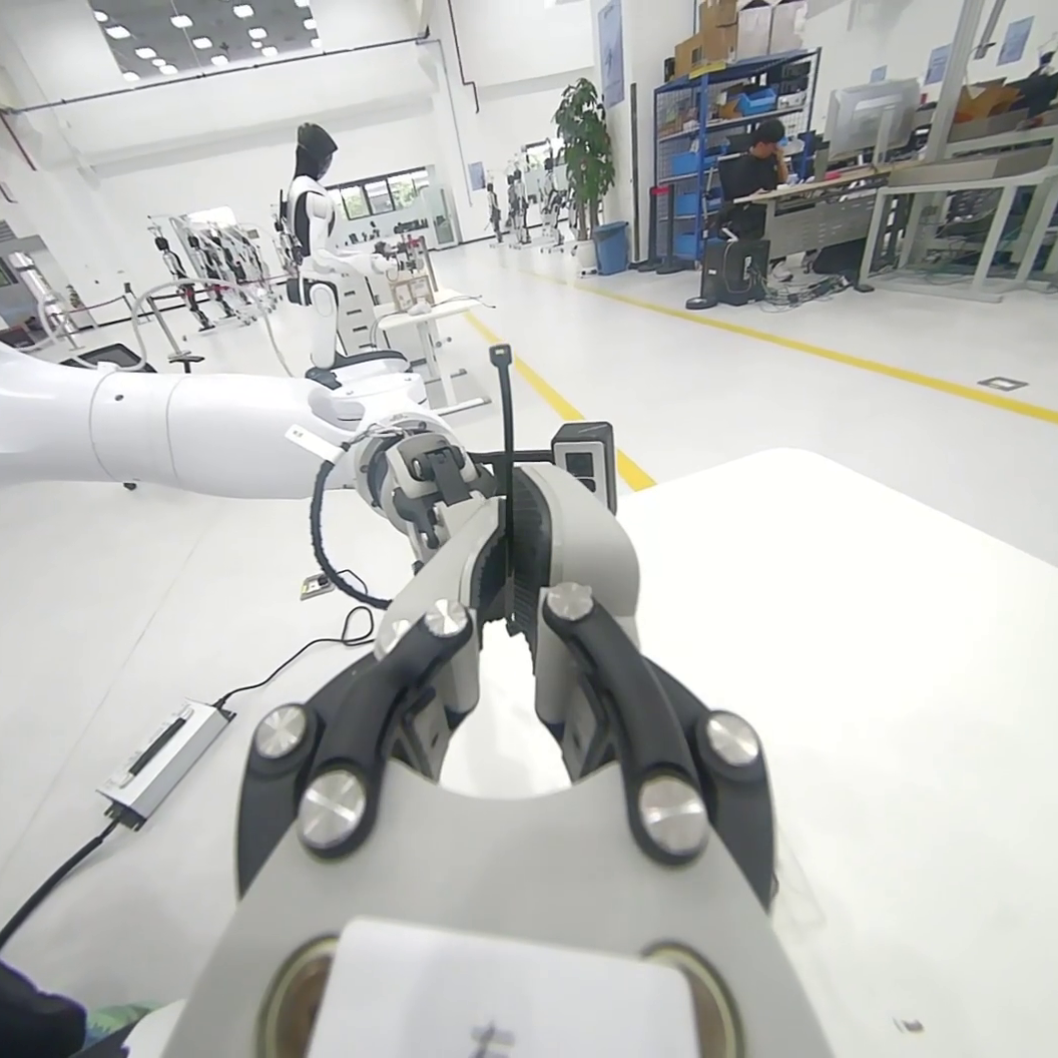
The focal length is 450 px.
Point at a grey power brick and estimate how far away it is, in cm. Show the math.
Pixel: (162, 763)
Edges: (145, 745), (180, 780)
Span in the image = √((180 − 145)² + (780 − 745)²) = 49 px
Actual span ≈ 12.6 cm
Distance from the camera = focal length × actual span / span in the image = 450 × 12.6 / 49 = 115.7 cm
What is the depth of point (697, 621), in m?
0.433
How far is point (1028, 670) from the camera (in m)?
0.345
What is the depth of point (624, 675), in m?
0.074
